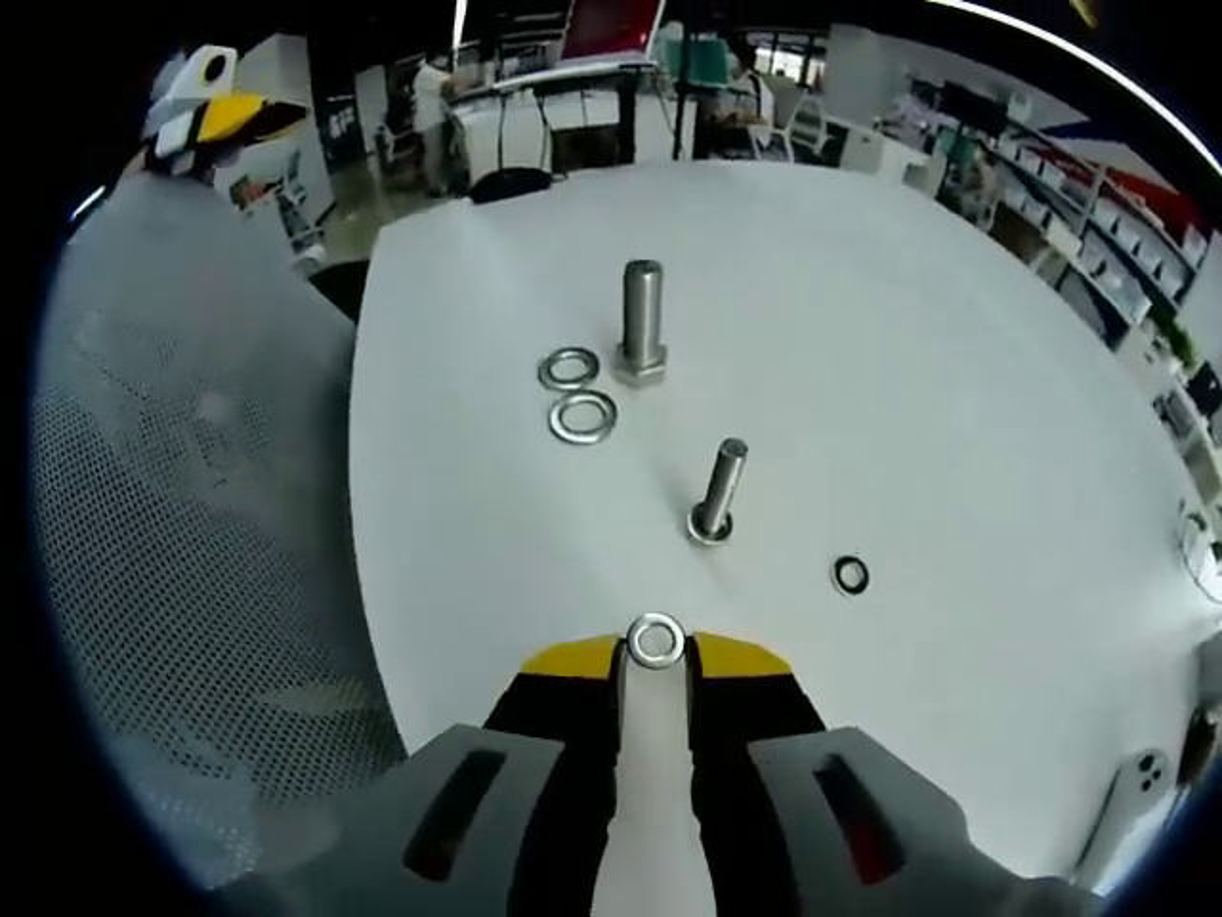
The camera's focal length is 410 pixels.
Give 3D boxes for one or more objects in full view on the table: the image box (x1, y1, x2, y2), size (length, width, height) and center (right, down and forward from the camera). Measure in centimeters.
silver metal bolt: [687, 437, 748, 546]; [1.9, 1.2, 5.7]; [4.1, 1.6, 14.6] cm

